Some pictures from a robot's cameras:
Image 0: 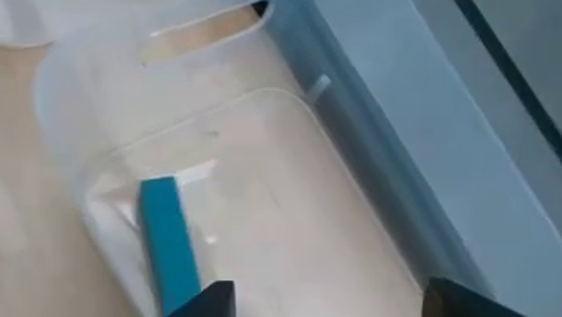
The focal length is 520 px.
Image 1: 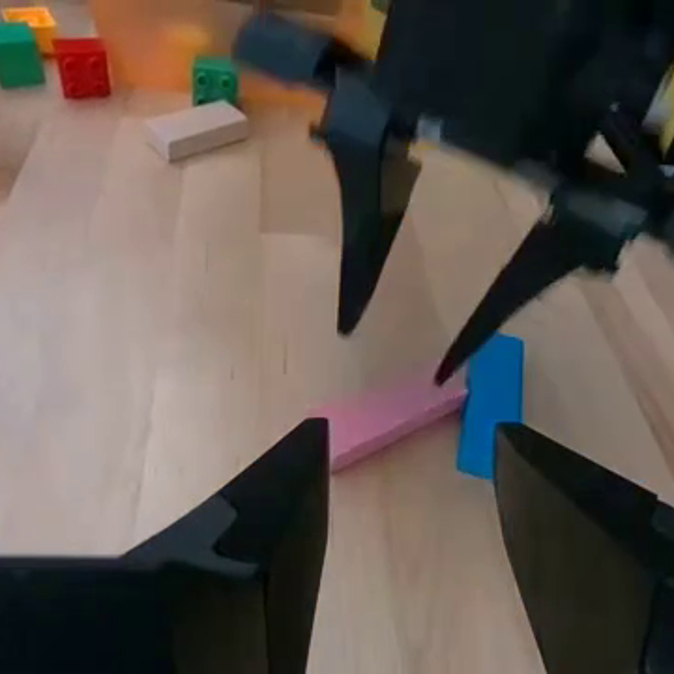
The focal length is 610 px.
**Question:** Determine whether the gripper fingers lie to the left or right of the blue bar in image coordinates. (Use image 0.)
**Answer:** right

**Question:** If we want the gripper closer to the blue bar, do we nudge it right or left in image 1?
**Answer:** right

